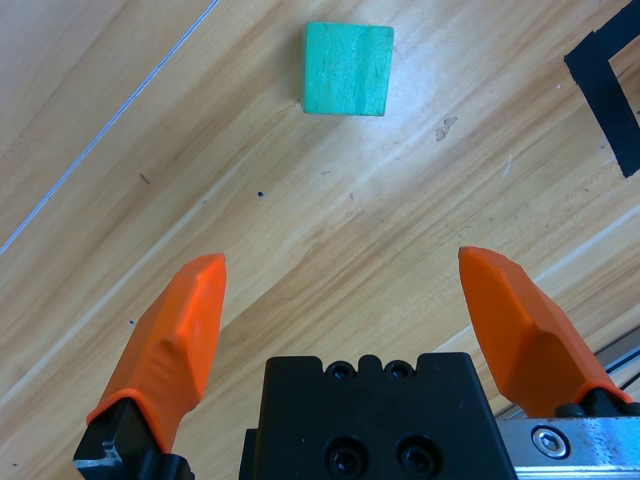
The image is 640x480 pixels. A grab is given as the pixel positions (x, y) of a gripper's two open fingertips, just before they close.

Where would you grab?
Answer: [[278, 68], [397, 71]]

